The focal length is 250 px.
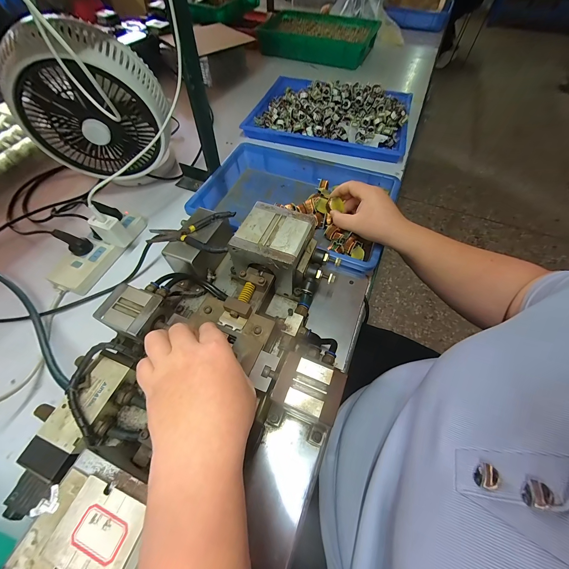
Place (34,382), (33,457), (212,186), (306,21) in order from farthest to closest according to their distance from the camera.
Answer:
(306,21) → (212,186) → (34,382) → (33,457)

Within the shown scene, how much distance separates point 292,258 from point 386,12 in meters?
1.44

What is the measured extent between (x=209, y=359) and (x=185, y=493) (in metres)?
0.08

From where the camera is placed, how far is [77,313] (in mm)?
438

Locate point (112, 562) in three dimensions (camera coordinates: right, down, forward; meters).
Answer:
(-0.120, 0.193, 0.176)

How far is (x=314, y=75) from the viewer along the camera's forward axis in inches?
40.39

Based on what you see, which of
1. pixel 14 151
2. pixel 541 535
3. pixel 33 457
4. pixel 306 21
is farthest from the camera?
pixel 306 21

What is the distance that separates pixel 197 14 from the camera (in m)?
1.01

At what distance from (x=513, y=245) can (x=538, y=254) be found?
118 millimetres

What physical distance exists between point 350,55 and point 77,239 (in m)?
1.07

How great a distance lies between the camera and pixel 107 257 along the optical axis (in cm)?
46.7

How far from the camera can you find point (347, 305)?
15.39 inches

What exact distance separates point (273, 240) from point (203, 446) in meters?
0.24

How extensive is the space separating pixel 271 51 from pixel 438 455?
53.30 inches

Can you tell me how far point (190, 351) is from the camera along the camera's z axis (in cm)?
21.8

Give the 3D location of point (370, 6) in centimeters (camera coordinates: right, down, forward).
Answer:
(36.3, -117.5, 106.8)

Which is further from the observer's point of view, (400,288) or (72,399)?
(400,288)

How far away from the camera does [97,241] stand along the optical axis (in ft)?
1.56

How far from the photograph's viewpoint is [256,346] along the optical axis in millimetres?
297

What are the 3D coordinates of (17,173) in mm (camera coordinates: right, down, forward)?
(-645, -269, 612)

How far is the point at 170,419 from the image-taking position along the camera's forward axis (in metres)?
0.18

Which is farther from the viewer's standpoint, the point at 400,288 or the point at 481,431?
the point at 400,288
